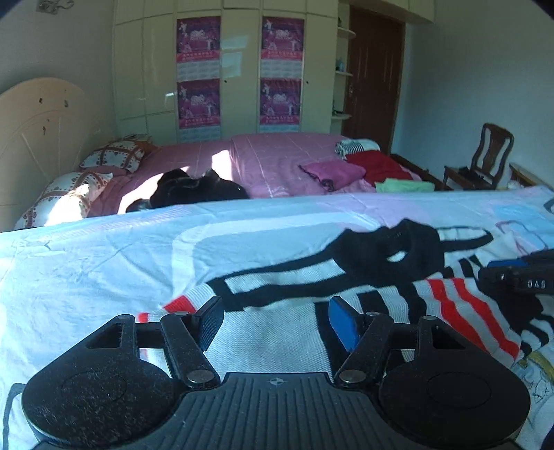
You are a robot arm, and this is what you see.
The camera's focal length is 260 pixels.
> Need to know the nearer one: the sheet at [87, 270] or the chair at [485, 156].
A) the chair
B) the sheet
B
> Along the viewing direction, how far away is the spot at pixel [372, 296]? A rough figure will do.
0.2 m.
> What is the depth value of the spot at pixel [337, 114]?
A) 1.7 m
B) 2.6 m
B
> Tell me how far into the scene the spot at pixel [263, 50] sits, measured from the camera.
A) 1.9 m
B) 3.5 m
C) 0.5 m
D) 1.0 m
A
> Tell me the distance from the viewpoint to the spot at pixel [367, 191].
A) 1.0 m
B) 4.1 m
C) 2.1 m
A
> How far is the sheet at [87, 270] from the spot at pixel [431, 75]?
A) 3.5 m
B) 6.4 m
C) 11.6 m
A
